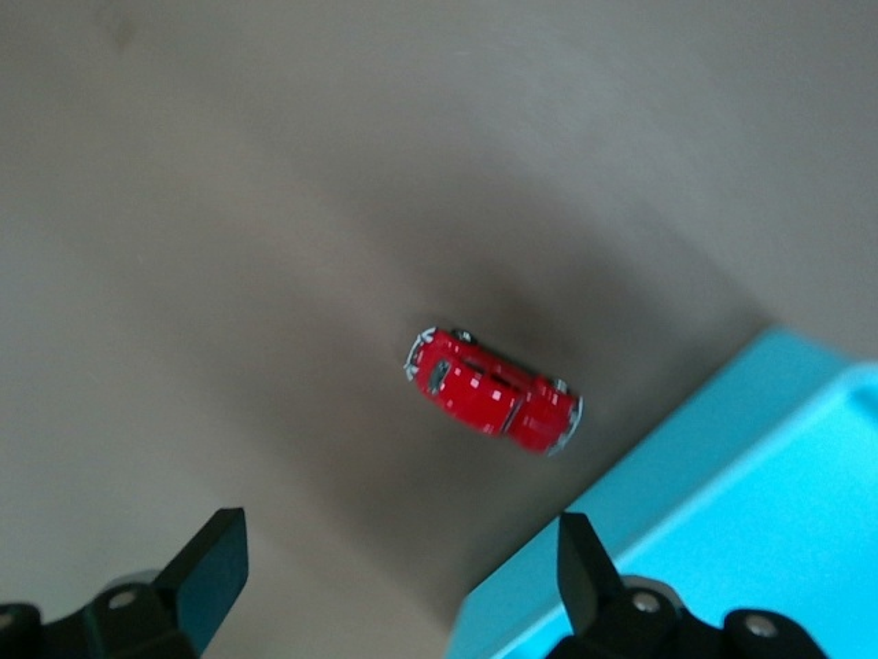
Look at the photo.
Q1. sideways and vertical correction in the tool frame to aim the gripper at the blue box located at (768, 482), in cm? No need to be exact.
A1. 22 centimeters right / 6 centimeters down

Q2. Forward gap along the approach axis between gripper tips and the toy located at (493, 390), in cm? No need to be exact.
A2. approximately 16 centimeters

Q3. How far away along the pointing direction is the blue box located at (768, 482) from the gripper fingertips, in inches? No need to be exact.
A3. approximately 7 inches

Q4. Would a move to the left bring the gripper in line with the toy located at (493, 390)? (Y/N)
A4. N

